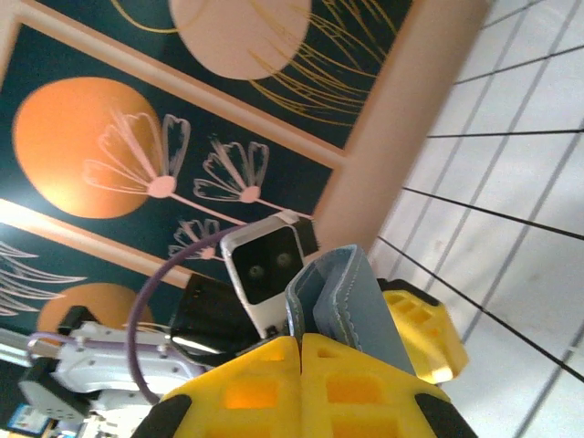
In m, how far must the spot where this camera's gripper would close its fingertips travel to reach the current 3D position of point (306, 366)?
0.021

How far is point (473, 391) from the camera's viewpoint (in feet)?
1.132

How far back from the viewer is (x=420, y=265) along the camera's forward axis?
0.511 metres

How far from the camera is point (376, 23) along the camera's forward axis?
672 millimetres

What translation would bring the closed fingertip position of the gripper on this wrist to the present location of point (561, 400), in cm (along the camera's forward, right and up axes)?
(17.7, 20.2, -10.0)

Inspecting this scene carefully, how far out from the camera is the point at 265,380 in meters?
0.070

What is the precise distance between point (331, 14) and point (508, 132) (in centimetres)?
40.0

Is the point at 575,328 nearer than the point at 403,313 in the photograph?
No

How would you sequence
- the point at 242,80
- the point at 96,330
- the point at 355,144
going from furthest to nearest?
the point at 355,144
the point at 242,80
the point at 96,330

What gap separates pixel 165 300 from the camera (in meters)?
0.708

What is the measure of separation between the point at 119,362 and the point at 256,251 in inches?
9.67

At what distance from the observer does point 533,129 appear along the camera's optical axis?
0.407m

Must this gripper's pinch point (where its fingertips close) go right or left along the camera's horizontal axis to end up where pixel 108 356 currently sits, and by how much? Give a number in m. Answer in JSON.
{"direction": "left", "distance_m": 0.188}

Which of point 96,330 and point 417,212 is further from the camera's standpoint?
point 417,212

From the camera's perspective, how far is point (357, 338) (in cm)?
9.9

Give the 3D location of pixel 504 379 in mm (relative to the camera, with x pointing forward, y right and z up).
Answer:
(320, 191, -140)

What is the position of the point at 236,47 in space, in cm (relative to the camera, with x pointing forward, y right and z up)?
(65.5, -10.0, 32.0)

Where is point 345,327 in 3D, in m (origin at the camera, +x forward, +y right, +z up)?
(0.097, 0.014, -0.028)

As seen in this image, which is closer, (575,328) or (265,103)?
(575,328)

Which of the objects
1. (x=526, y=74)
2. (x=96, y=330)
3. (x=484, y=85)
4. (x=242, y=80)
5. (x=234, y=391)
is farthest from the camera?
(x=242, y=80)

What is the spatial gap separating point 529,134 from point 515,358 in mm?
251

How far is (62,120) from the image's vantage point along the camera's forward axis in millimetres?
655

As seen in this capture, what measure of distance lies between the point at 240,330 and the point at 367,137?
1.737 ft

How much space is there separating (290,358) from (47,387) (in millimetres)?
398

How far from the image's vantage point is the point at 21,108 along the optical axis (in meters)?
0.645

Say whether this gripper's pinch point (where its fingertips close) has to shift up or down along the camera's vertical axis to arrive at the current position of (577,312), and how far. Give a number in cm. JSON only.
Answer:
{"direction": "down", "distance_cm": 3.7}

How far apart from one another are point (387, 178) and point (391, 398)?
2.286 ft
